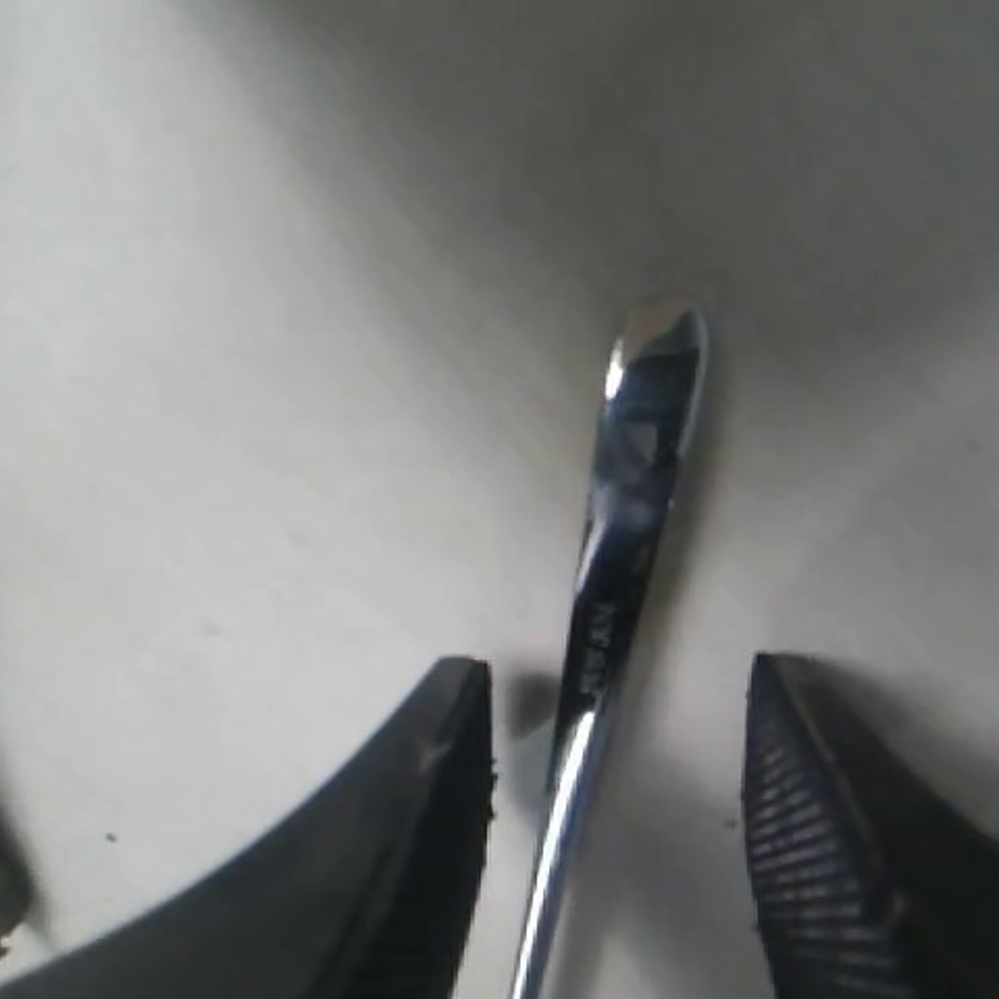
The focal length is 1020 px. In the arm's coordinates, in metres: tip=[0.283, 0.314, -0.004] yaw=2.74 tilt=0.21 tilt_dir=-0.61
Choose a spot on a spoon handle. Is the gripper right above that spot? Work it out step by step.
Spoon handle: at (625, 510)
Where the gripper would land: (625, 719)
Gap right in the picture ~ -0.001 m
Gap up in the picture ~ 0.027 m
Picture right, in the arm's axes = (cos(yaw), sin(yaw)) = (cos(2.74), sin(2.74)) = (-0.920, 0.391)
Picture up, in the arm's axes = (-sin(yaw), cos(yaw)) = (-0.391, -0.920)
Move = gap right * picture right + gap up * picture up = -0.001 * (-0.920, 0.391) + 0.027 * (-0.391, -0.920) = (-0.010, -0.025) m
Goal = tip + move = (0.283, 0.314) + (-0.010, -0.025) = (0.273, 0.289) m
Length of the move = sqrt((-0.010)**2 + (-0.025)**2) = 0.027 m
Lined up (within 0.02 m)? 0.027 >= 0.02, so no
